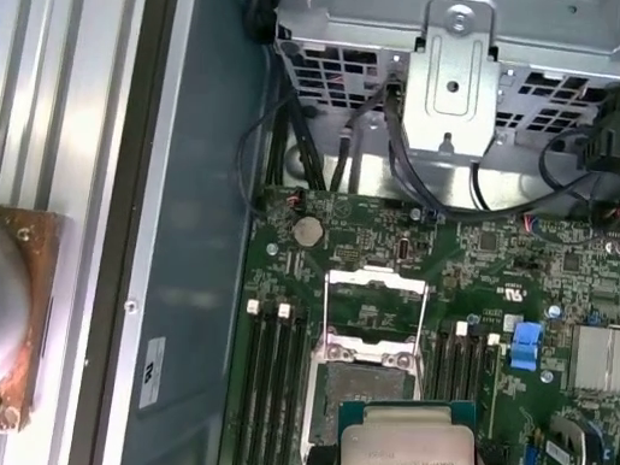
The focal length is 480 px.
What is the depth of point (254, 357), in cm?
31.8
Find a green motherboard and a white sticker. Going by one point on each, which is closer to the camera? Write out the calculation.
Green motherboard: pixel (377, 300), depth ≈ 32.4 cm
White sticker: pixel (155, 351), depth ≈ 21.2 cm
Comparison: 21.2 < 32.4
Answer: white sticker
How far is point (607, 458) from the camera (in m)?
0.30
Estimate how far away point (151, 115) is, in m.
0.18
